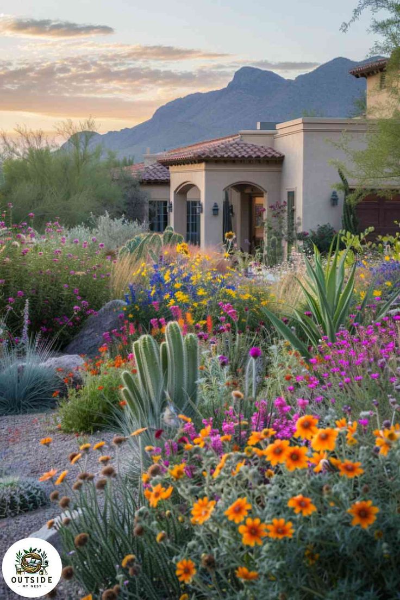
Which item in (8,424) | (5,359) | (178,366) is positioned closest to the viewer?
(178,366)

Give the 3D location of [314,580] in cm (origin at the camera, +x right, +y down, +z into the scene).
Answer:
(39, 95, 250)

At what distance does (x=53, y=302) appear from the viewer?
10258mm

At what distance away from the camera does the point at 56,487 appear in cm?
499

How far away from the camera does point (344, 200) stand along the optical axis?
25.1 m

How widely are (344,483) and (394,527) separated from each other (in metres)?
0.23

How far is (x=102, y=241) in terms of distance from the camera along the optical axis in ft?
61.4

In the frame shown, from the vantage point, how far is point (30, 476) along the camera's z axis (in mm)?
5211

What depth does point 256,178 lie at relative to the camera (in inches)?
1069

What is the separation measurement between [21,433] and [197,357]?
6.09 feet

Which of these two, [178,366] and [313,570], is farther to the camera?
[178,366]

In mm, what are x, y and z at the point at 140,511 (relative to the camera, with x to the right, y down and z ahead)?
(-212, 752, 2617)

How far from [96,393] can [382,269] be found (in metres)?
5.62

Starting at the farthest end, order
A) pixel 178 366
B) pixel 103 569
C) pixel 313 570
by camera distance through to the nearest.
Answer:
pixel 178 366
pixel 103 569
pixel 313 570

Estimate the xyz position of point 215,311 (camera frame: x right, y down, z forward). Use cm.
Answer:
(19, 14, 925)

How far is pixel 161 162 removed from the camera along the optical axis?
3269cm

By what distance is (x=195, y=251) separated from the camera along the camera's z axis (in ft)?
53.6

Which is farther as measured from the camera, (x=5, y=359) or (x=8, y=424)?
(x=5, y=359)

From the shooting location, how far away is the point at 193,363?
18.1 feet

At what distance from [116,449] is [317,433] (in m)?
3.20

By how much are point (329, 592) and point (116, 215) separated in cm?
3255

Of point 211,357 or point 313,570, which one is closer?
point 313,570

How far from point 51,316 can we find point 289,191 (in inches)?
682
